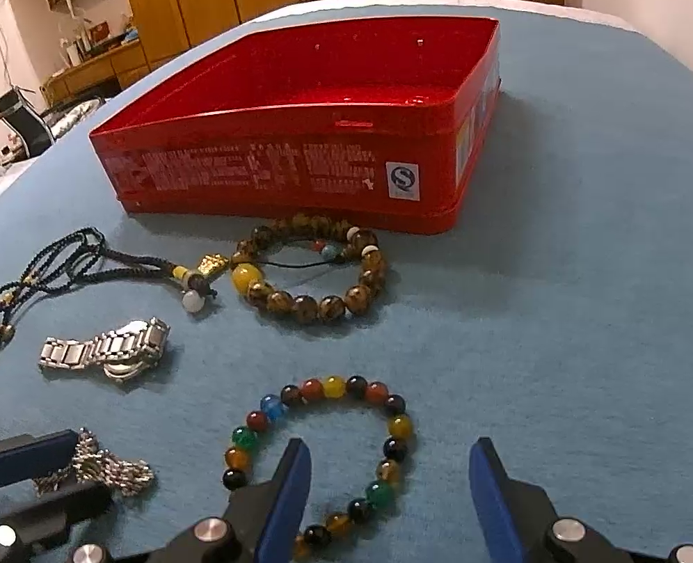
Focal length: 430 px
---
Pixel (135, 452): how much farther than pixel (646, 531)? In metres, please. About 0.054 m.
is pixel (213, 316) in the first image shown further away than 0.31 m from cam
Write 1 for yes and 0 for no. 0
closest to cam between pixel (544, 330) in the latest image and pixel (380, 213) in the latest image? Pixel (544, 330) in the latest image.
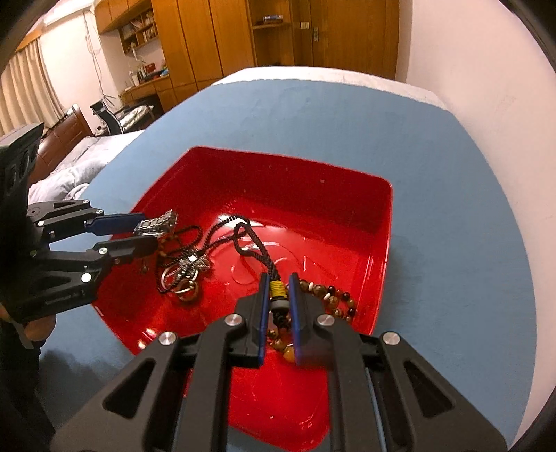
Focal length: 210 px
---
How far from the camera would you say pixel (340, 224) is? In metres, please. About 0.238 m.
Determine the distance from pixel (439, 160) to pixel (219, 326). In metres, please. About 0.441 m.
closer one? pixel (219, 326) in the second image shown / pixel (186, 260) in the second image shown Pixel (219, 326) in the second image shown.
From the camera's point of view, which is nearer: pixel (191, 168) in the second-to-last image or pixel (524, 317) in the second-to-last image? Pixel (524, 317) in the second-to-last image.
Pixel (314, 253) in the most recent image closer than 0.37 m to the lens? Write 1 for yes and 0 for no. 1
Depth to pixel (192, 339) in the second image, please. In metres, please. About 0.071 m.
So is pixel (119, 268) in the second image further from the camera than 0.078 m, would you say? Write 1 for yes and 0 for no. 1
